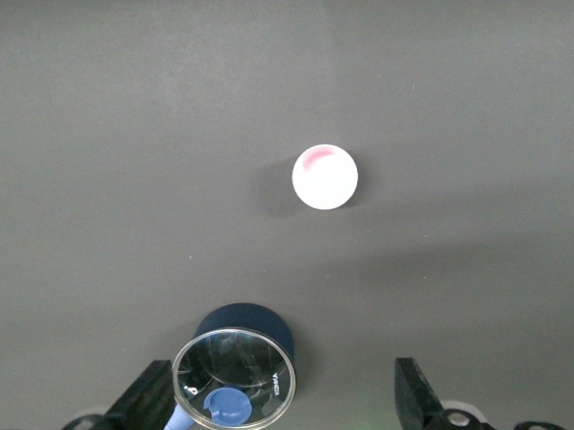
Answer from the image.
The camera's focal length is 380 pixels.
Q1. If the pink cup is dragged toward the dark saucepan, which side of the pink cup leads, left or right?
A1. left

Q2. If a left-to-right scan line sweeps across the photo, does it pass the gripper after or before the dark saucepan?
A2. after

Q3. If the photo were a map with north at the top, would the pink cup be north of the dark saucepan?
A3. yes

